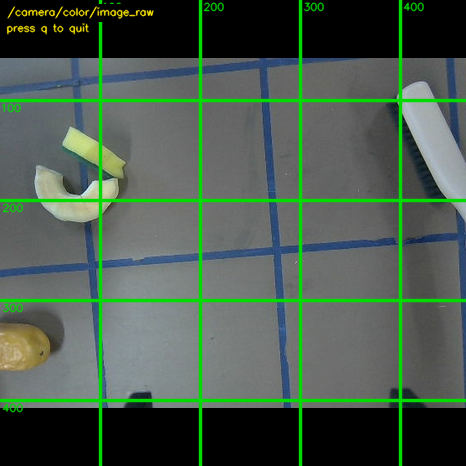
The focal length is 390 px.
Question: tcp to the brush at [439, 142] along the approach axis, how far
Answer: Roughly 0.299 m

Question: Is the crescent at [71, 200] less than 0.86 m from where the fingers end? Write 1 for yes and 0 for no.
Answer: 1

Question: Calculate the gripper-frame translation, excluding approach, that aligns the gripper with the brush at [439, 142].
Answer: Right: 0.211 m; up: 0.162 m

